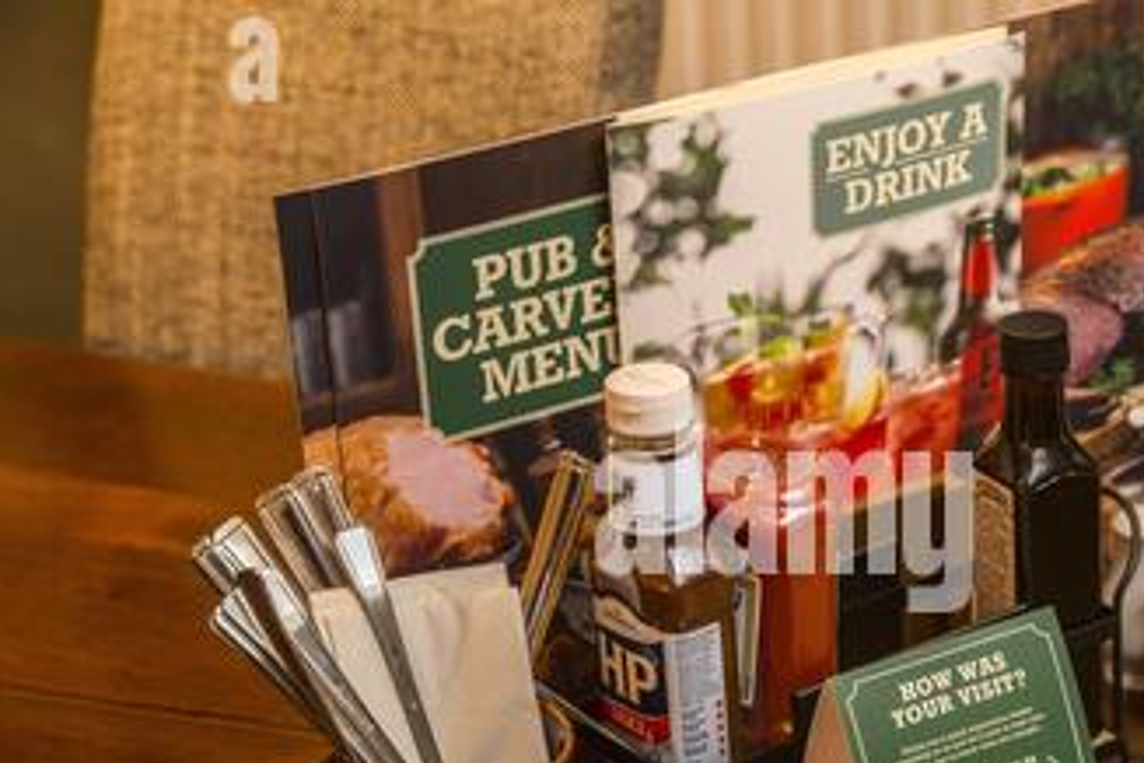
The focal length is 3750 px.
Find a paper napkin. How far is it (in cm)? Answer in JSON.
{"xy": [449, 673], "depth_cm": 137.8}
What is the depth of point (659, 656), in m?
1.373
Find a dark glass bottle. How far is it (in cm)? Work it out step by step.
Pixel: (1040, 498)
Edge pixels: (1023, 313), (1093, 733)
Size in pixels = sqrt((1093 - 1023)^2 + (733 - 313)^2) = 426 px
True size ≈ 16.7 cm
Distance from the camera = focal length * true size / size in pixels = 3750 * 16.7 / 426 = 147.0 cm
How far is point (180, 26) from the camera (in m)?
2.084
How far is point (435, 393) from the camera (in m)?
1.447
